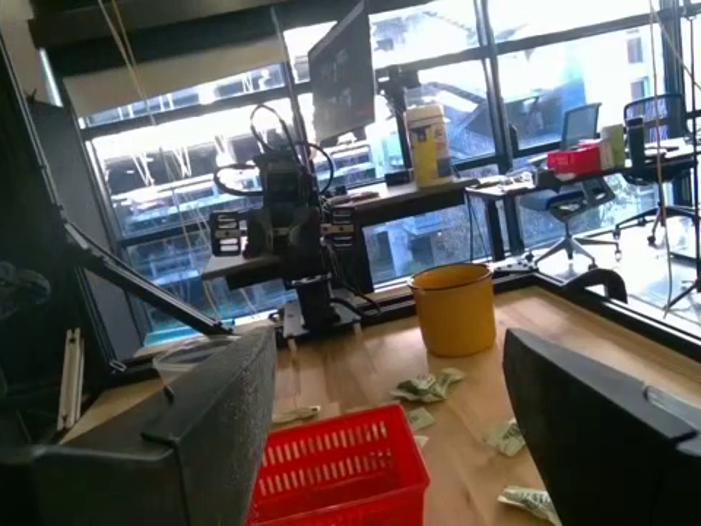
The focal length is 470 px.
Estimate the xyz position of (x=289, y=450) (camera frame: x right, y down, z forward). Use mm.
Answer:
(-52, 162, 407)

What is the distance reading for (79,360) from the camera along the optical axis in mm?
658

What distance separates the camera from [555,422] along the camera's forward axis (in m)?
0.084

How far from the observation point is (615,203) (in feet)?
10.478

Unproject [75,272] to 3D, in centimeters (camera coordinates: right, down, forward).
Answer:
(-38.9, 1.3, 66.6)

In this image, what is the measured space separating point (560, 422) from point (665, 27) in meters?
3.895

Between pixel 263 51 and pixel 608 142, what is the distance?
2050 millimetres

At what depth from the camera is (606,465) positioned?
7.0 centimetres

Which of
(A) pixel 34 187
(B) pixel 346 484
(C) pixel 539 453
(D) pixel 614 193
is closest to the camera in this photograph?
(C) pixel 539 453

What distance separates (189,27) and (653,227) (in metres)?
3.242

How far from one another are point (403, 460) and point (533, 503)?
0.096 meters

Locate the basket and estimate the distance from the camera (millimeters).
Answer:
(336, 460), 409 millimeters

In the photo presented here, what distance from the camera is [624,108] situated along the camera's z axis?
324.1 centimetres

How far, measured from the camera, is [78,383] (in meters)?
0.637

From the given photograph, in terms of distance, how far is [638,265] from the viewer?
3024 mm

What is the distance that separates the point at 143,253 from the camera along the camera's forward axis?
3166 millimetres

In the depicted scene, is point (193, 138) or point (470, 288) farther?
point (193, 138)

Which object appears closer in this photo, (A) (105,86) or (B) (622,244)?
(A) (105,86)
